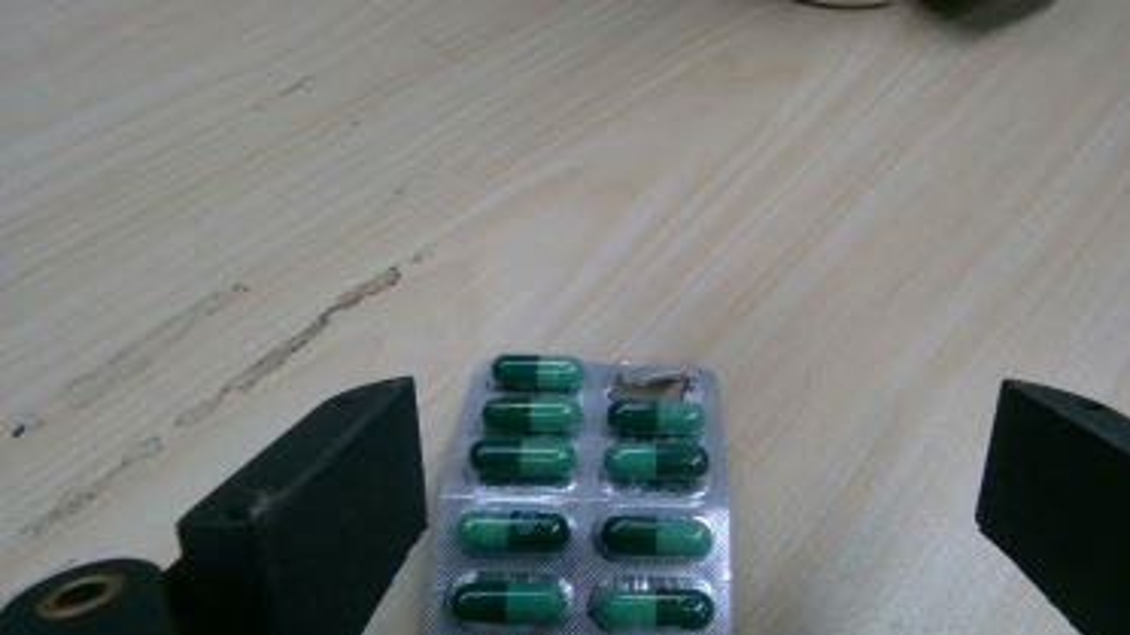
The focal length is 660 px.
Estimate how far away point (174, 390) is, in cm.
15.0
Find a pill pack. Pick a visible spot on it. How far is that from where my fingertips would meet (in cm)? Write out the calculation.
Where the fingertips would meet: pixel (703, 402), depth ≈ 11.2 cm
Pill pack: pixel (578, 633), depth ≈ 12.0 cm
Ahead = object depth - fingertip depth = 12.0 - 11.2 = 0.8 cm
Right of the fingertips ≈ -2.2 cm
Down from the fingertips ≈ 4.3 cm
Distance = √(ahead² + right² + down²) = √(0.8² + (-2.2)² + 4.3²) = 4.9 cm
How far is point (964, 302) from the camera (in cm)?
17.4
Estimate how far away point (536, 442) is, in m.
0.132
